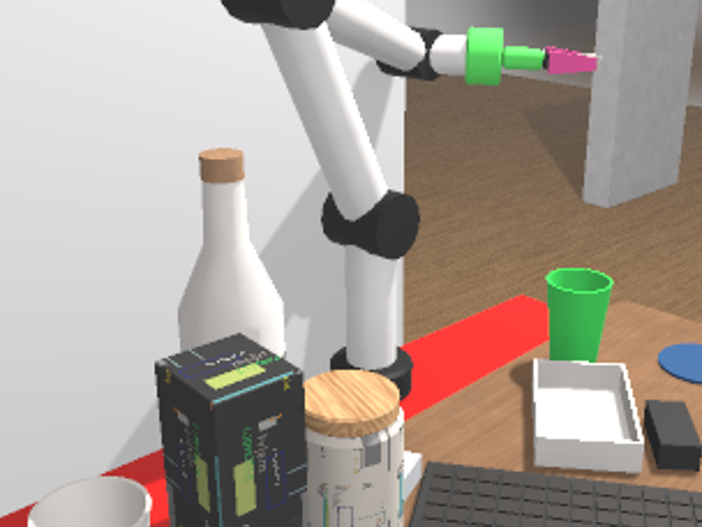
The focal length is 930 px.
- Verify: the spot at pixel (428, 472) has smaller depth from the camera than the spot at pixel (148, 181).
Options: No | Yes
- Yes
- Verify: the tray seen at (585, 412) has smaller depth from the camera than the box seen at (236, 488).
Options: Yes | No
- No
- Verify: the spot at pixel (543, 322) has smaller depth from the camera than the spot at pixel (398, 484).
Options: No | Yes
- No
